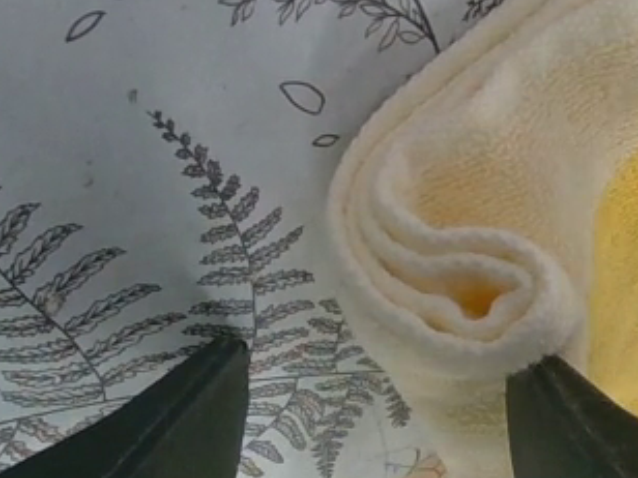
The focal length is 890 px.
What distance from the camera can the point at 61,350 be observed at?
13.3 centimetres

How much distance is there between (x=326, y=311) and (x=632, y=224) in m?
0.061

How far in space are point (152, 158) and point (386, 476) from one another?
10.7cm

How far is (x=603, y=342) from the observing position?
181 millimetres

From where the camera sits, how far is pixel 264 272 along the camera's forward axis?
0.145m

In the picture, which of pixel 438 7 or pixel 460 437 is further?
pixel 460 437

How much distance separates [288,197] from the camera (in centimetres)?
13.9

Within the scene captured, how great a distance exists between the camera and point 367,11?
0.416ft

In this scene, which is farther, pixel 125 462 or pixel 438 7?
pixel 438 7

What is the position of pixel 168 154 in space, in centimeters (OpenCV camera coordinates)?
(-2.0, -1.2, 12.4)

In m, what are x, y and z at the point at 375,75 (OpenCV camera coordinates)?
(0.009, -0.025, 0.134)

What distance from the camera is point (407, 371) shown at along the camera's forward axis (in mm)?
145

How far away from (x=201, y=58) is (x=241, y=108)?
0.010m

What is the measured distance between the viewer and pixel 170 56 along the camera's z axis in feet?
0.379

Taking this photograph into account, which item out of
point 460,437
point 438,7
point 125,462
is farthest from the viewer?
point 460,437

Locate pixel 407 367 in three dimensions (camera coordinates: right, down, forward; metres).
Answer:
(0.015, 0.021, 0.144)

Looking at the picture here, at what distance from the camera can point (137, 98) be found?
0.382ft

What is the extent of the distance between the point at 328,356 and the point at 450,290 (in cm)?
3.5

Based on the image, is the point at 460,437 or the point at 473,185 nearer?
the point at 473,185

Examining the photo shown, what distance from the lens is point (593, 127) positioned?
5.75 inches

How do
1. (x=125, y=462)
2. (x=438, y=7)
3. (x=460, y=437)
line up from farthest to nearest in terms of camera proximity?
(x=460, y=437) > (x=438, y=7) > (x=125, y=462)

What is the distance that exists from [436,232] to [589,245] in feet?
0.126

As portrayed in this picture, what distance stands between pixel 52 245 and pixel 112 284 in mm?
12
